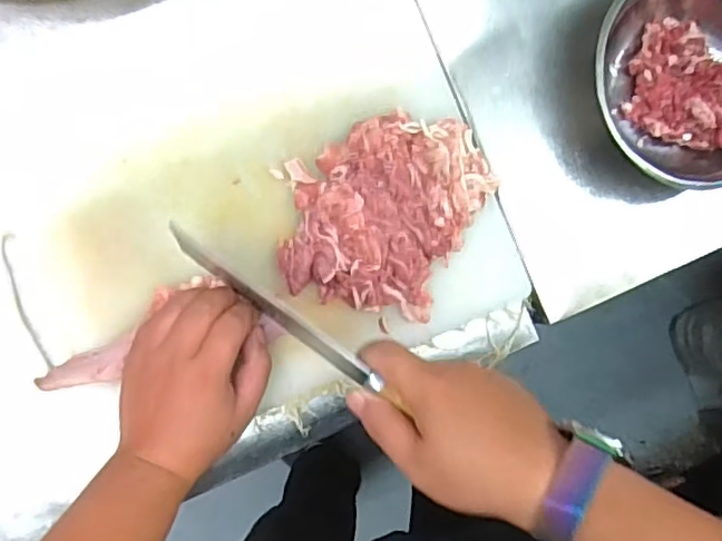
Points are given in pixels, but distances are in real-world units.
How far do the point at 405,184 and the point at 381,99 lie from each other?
84 millimetres

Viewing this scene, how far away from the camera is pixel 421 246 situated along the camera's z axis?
1.648 ft

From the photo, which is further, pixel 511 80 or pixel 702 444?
pixel 702 444

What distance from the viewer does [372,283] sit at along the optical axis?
498mm

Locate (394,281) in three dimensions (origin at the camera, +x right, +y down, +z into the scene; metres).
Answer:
(0.027, 0.008, 0.509)

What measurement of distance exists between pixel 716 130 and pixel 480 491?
14.85 inches

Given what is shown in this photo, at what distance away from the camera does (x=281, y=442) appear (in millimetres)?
527

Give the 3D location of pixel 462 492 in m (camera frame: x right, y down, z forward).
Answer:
(0.056, 0.123, 0.360)

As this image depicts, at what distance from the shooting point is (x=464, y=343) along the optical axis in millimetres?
543

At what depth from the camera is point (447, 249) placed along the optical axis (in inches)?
20.08

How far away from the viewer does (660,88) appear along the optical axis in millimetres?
530

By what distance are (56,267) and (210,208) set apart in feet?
0.401

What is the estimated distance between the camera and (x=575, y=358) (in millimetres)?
1362

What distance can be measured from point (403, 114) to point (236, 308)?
0.199m

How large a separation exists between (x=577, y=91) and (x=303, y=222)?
0.254 m

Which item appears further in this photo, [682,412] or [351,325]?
[682,412]

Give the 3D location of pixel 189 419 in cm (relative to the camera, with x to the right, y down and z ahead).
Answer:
(-11.6, 10.1, 44.0)

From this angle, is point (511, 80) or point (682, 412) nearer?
point (511, 80)

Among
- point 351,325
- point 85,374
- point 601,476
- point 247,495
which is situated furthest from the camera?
point 247,495

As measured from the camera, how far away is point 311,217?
500 mm

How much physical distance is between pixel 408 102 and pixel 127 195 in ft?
0.752

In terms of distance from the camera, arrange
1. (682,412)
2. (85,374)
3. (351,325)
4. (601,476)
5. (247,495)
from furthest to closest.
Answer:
(682,412) → (247,495) → (351,325) → (85,374) → (601,476)

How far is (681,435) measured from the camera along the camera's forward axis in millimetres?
1412
